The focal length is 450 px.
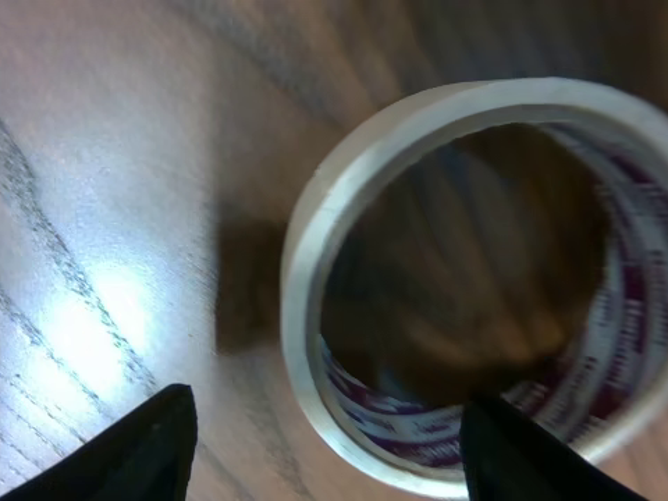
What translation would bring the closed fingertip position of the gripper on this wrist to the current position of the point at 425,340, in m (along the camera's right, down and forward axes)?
(0.026, -0.011, 0.022)

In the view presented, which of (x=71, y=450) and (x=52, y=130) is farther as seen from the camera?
(x=71, y=450)

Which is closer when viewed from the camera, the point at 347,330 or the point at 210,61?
the point at 210,61

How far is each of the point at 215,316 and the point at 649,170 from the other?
9.7 cm

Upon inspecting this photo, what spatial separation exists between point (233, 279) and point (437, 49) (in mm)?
68

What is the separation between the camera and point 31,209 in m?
0.095

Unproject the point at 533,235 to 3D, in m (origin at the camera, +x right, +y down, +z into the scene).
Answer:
(0.049, -0.004, 0.111)

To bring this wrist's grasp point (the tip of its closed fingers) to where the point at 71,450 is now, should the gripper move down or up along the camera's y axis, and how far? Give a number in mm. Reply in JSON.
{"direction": "down", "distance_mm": 18}

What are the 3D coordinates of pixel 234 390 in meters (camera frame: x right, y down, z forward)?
(-0.026, 0.036, 0.116)

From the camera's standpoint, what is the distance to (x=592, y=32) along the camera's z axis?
0.098m

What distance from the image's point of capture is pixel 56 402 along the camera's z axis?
111 mm

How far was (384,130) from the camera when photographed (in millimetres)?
75

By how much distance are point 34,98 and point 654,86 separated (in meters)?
0.134

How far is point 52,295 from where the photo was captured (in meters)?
0.102

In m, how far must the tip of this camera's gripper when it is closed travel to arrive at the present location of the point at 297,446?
0.036

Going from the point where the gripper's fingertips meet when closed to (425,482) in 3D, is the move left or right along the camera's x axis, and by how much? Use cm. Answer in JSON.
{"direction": "right", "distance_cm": 2.3}

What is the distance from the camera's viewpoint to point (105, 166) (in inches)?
3.71

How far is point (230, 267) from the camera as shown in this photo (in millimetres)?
105

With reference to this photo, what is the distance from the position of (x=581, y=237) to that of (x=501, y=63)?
0.156 ft

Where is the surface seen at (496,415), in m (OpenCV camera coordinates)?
(0.028, 0.029, 0.080)

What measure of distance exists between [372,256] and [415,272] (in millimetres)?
12

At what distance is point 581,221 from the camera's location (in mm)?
112

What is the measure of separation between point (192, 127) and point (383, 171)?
44mm

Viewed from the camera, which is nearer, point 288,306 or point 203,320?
point 288,306

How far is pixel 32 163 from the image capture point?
9.2cm
